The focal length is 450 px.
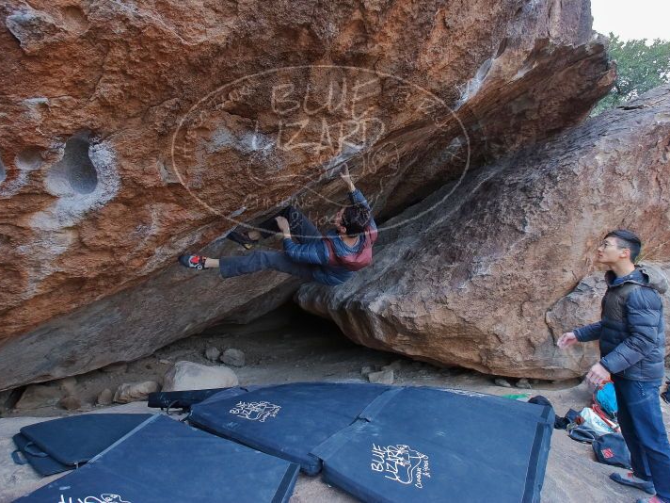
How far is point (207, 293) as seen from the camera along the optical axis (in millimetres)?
4375

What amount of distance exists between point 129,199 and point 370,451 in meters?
1.93

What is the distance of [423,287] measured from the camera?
4012 millimetres

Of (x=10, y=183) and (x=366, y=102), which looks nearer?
(x=10, y=183)

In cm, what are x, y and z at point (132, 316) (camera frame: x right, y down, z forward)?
(-181, 57, 395)

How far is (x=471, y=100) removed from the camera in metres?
3.34

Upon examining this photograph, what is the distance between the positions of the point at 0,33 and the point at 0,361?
8.66ft

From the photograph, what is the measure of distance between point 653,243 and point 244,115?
12.8ft

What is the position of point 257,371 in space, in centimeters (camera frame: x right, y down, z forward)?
(-90, 139, 519)

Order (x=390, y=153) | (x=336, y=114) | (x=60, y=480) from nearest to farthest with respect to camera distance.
(x=60, y=480) < (x=336, y=114) < (x=390, y=153)

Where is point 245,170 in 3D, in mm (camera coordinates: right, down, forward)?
(-566, -511, 2809)

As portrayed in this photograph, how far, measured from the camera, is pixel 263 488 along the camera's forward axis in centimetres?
207

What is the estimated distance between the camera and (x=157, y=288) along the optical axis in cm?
387

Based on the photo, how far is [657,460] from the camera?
231 centimetres

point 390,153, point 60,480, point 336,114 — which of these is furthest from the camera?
point 390,153

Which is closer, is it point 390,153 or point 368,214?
point 368,214

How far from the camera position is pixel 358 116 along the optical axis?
2867mm

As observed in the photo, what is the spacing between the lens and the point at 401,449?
2398 millimetres

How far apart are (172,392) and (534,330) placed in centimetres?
300

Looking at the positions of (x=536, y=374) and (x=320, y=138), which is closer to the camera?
(x=320, y=138)

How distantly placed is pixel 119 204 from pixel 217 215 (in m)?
0.64

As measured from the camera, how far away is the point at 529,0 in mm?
3014

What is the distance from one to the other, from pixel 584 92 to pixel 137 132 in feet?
14.1
